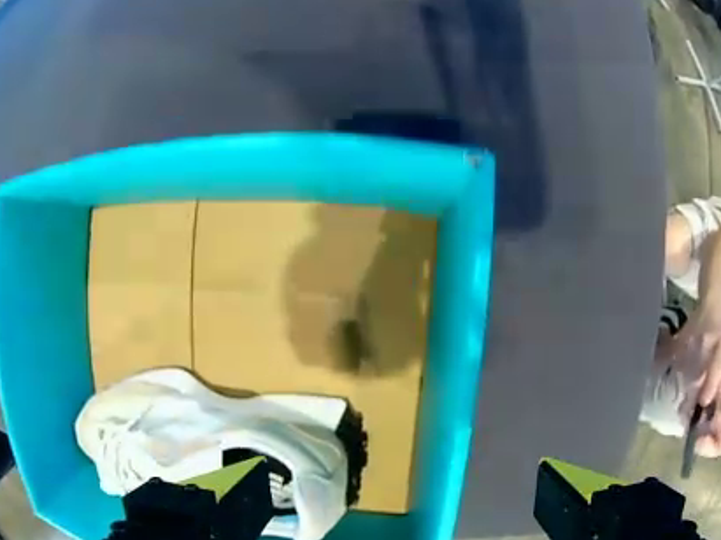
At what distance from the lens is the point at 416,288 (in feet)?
0.977

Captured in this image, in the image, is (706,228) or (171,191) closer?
(171,191)

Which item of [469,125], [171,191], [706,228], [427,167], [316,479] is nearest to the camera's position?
[427,167]

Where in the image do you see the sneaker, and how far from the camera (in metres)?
(207, 430), 0.227 metres

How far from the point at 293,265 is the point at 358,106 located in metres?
0.149

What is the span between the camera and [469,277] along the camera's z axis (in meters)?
0.170

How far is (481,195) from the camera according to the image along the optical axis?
15.9 cm

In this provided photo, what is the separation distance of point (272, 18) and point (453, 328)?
0.349m

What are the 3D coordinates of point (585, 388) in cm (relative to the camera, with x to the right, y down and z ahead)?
(21.1, 10.7, 29.0)

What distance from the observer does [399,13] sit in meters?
0.302

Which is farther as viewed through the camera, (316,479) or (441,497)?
(316,479)

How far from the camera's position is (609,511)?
0.055 metres

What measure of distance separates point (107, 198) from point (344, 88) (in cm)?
24.0

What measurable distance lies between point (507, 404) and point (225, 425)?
9.37 inches

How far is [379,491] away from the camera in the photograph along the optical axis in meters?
0.297

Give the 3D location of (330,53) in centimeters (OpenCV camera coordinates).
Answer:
(-3.3, -20.5, 30.7)

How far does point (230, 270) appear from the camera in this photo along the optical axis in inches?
12.23

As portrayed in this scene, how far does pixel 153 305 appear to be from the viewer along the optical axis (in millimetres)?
317
